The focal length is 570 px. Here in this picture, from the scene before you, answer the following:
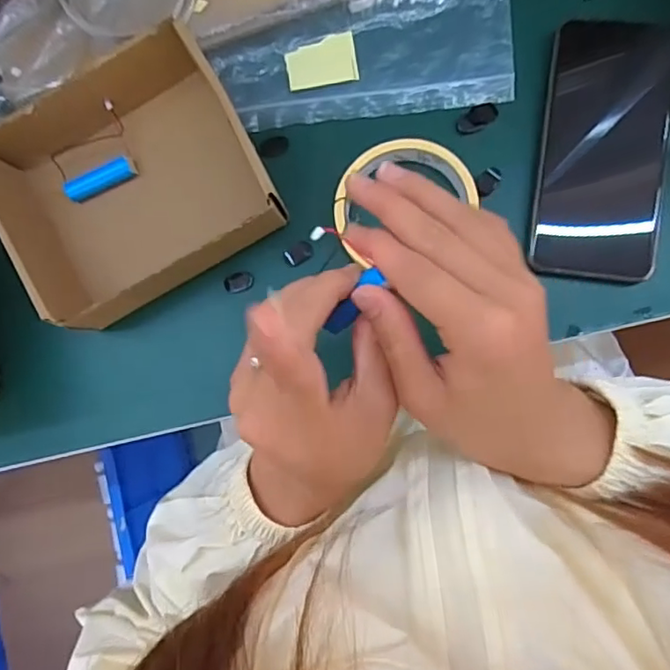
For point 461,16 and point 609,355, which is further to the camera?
point 609,355

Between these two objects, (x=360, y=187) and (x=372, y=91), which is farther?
(x=372, y=91)

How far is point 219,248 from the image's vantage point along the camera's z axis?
0.352m

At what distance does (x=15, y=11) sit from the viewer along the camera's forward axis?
1.276 ft

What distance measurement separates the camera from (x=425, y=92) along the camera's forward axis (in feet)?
1.292

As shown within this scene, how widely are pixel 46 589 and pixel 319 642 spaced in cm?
127.5

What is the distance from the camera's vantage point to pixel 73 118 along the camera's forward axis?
386 mm

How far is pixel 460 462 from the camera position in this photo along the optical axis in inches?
9.97

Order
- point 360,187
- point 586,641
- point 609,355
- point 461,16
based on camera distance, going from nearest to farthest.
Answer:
1. point 586,641
2. point 360,187
3. point 461,16
4. point 609,355

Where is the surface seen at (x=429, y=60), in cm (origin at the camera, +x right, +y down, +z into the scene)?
(6.5, -19.0, 39.5)

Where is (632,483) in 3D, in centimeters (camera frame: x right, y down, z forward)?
(13.1, 6.5, 25.1)

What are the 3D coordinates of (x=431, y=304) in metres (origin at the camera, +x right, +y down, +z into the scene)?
(0.038, -0.012, 0.224)

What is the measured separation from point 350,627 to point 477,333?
11.2 centimetres

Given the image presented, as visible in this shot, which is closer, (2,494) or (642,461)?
(642,461)

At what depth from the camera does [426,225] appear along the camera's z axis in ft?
0.784

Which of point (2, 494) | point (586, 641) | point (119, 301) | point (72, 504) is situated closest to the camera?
point (586, 641)

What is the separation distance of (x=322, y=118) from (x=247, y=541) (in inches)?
11.14

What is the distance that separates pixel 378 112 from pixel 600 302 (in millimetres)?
197

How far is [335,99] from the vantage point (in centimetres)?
40.0

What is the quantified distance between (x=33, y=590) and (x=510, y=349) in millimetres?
1314

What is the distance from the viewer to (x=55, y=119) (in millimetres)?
377

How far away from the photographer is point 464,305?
216 millimetres

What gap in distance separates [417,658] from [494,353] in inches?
4.20
